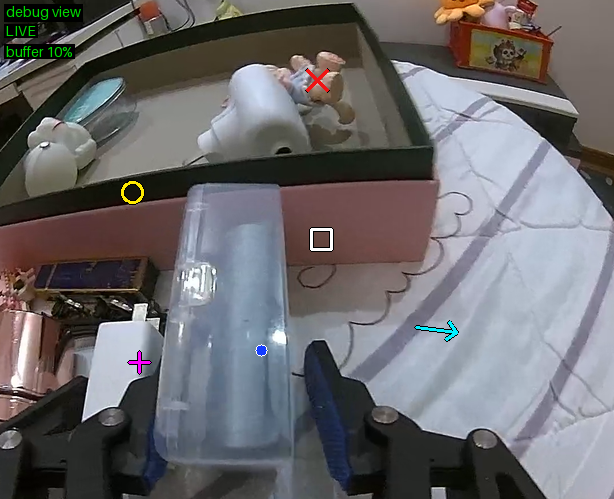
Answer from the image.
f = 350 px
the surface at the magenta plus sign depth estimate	4.0 in.
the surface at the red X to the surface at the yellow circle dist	4.9 in.
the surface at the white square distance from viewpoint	5.8 in.
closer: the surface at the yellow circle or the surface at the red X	The surface at the yellow circle.
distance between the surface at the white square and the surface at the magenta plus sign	3.4 in.
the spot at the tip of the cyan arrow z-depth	5.2 in.
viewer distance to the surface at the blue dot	3.3 in.
